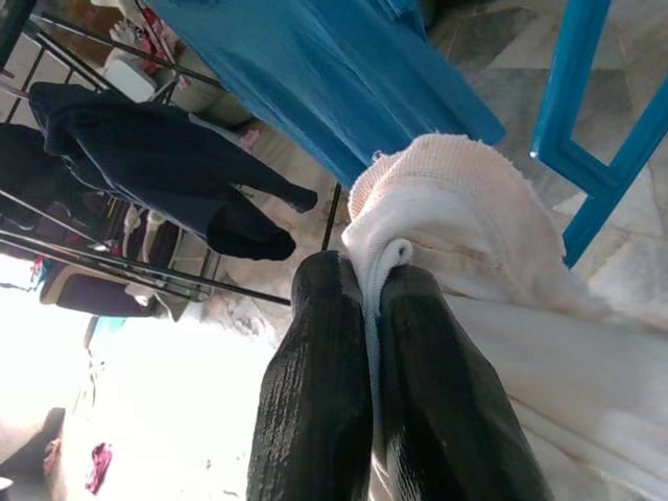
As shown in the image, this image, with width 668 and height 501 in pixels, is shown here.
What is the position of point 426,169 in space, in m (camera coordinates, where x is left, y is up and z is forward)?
(-0.021, 0.019, 0.098)

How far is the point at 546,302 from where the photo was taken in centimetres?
12.3

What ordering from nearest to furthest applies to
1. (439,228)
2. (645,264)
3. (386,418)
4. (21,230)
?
(386,418) < (439,228) < (645,264) < (21,230)

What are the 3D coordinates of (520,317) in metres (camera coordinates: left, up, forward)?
(-0.051, -0.019, 0.116)

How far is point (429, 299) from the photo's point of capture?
0.072 meters

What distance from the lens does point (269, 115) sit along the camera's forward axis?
915 millimetres

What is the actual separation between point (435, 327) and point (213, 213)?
0.410 m

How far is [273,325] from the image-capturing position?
1.293m

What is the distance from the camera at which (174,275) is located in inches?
42.72

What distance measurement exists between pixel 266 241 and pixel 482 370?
499 mm

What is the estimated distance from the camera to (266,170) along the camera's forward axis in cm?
67.5

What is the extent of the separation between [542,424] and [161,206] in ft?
1.450

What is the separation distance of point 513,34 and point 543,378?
111.8 cm

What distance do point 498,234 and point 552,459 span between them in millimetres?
57

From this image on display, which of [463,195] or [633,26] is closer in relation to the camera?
[463,195]

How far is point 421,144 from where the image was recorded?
9.9cm

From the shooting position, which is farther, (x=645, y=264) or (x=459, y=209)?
(x=645, y=264)

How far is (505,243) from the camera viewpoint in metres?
0.107

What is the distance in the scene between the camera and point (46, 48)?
1.111 meters

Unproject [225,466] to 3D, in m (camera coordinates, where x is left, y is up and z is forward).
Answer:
(0.324, -0.630, 1.217)

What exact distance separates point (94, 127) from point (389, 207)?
0.529m

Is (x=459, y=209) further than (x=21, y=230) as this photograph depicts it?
No

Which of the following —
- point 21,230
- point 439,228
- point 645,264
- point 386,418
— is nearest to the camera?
point 386,418
